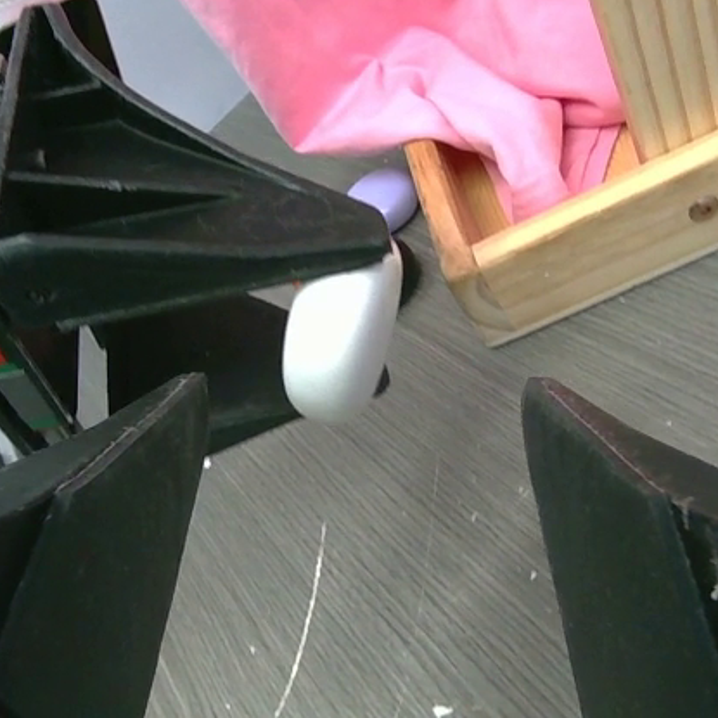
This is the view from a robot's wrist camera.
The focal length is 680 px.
Along the horizontal axis, is the end effector right of the small purple case at (x=388, y=189)?
[a] No
[b] Yes
a
The white earbud at (x=341, y=319) stays put; to reach it, must the small purple case at (x=388, y=189) move farther from the camera or closer to it?
[a] farther
[b] closer
b
To put the small purple case at (x=388, y=189) at the white earbud at (x=341, y=319), which way in the frame must it move? Select up or down.
[a] up
[b] down
b
